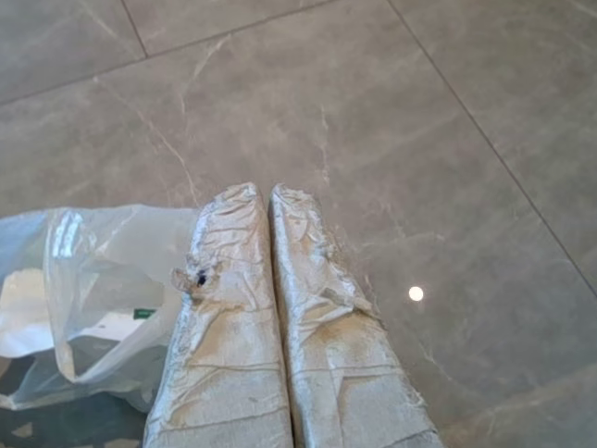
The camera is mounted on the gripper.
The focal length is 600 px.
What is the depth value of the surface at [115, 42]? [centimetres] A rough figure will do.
The camera is 95 centimetres from the surface at [115, 42].

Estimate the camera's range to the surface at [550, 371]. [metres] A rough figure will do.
It's 0.78 metres away.

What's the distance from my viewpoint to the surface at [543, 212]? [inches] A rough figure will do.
It's roughly 35 inches from the lens.

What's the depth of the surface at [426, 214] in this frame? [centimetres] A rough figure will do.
That's 86 centimetres.

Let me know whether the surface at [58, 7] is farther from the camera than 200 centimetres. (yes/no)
no

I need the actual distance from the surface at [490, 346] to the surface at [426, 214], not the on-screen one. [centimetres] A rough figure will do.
About 19 centimetres apart.

